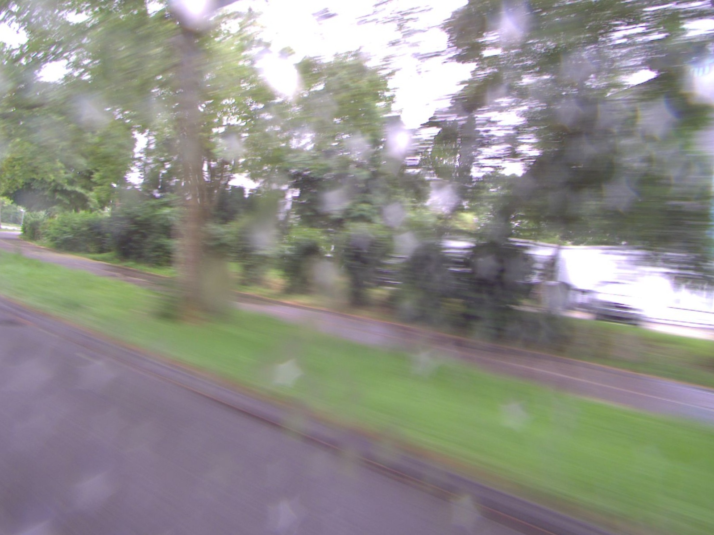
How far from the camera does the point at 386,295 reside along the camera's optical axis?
1451 cm

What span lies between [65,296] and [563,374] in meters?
10.6

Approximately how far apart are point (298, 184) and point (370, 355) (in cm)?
2219

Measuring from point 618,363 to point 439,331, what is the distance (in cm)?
445

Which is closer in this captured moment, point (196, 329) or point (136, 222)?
point (196, 329)

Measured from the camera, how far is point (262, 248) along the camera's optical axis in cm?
1791

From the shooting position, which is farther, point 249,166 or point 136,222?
point 136,222

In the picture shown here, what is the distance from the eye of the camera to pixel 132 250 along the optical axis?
2549 cm

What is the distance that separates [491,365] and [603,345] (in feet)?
14.6

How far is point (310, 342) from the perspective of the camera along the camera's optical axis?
7979 millimetres

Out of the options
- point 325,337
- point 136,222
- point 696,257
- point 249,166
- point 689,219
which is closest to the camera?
point 325,337

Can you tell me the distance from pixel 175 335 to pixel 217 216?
873 inches

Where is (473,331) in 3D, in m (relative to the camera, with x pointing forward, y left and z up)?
(12.36, -3.33, -1.76)

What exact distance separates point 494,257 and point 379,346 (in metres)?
5.21

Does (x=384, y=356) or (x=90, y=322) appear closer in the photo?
(x=384, y=356)

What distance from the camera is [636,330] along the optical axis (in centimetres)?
1214

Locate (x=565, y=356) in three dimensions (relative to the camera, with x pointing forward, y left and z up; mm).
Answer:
(10317, -5011, -2065)

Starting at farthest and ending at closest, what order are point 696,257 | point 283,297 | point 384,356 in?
point 283,297
point 696,257
point 384,356

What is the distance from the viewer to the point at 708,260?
9.84 meters

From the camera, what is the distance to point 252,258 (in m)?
17.7

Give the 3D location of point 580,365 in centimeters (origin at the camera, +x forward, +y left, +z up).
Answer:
(954, -500, -210)

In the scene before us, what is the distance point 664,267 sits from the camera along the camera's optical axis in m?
10.6

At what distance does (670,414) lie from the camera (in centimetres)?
657
